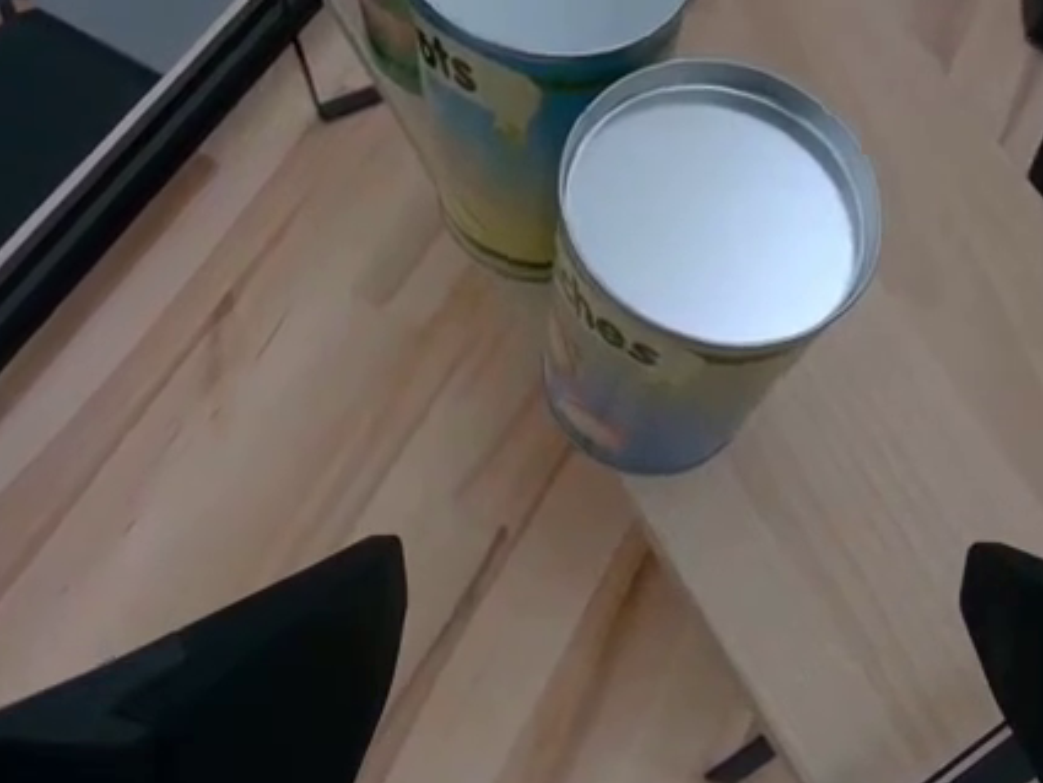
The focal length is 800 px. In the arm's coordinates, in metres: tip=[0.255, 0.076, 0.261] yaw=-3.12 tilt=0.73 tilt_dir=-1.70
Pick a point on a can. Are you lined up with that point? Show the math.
Can: at (720, 207)
Going straight down, the gripper lands at: (578, 706)
Gap right in the image: about 0.011 m
Gap up in the image: about 0.083 m
Image right, in the arm's axes = (cos(yaw), sin(yaw)) = (cos(-3.12), sin(-3.12)) = (-1.000, -0.022)
Image up, in the arm's axes = (-sin(yaw), cos(yaw)) = (0.022, -1.000)
Move = gap right * image right + gap up * image up = 0.011 * (-1.000, -0.022) + 0.083 * (0.022, -1.000) = (-0.009, -0.083) m
Goal = tip + move = (0.255, 0.076) + (-0.009, -0.083) = (0.246, -0.007) m
Length of the move = sqrt((-0.009)^2 + (-0.083)^2) = 0.083 m
Lined up (within 0.02 m)? 0.083 >= 0.02, so no
